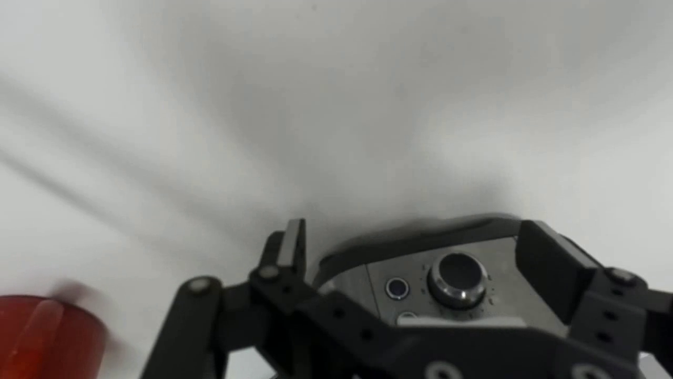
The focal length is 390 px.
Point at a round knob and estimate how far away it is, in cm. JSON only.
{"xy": [456, 275], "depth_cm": 14.7}
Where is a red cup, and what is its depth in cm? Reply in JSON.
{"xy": [52, 335], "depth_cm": 19.2}
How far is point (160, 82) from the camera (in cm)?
13.6
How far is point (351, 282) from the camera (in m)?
0.181
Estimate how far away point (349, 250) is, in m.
0.204
